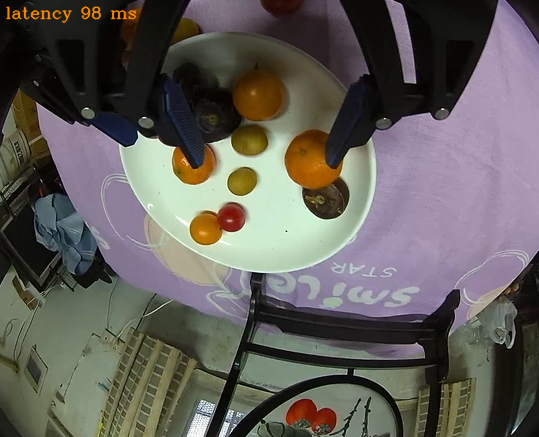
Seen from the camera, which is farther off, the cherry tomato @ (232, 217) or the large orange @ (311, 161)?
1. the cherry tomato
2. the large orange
1. the cherry tomato
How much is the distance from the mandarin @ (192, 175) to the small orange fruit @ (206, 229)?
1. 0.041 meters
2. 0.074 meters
2. 0.074 meters
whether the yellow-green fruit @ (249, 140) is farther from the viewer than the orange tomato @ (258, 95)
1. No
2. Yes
2. Yes
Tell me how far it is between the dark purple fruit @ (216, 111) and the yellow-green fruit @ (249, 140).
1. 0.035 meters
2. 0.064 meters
1. 0.035 meters
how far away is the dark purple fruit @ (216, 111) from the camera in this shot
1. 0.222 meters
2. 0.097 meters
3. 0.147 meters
3. 0.147 meters
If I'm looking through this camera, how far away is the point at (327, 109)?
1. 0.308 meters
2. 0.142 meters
2. 0.142 meters
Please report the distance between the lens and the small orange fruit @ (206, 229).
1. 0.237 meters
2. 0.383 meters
1. 0.237 meters
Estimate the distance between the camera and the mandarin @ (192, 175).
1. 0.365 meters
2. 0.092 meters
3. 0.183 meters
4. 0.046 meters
3. 0.183 meters
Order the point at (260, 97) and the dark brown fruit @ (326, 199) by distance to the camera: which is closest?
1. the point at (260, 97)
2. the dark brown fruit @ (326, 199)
1. the point at (260, 97)
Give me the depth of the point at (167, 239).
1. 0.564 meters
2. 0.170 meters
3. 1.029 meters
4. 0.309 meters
4. 0.309 meters
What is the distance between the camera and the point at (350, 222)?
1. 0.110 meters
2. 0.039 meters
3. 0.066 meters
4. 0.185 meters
4. 0.185 meters
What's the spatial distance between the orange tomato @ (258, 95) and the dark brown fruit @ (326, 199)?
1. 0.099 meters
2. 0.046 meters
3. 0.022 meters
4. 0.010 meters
1. 0.099 meters
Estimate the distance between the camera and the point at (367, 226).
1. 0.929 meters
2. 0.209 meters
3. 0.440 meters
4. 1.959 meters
2. 0.209 meters
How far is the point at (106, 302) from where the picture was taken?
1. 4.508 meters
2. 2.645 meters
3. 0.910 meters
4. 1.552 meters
3. 0.910 meters
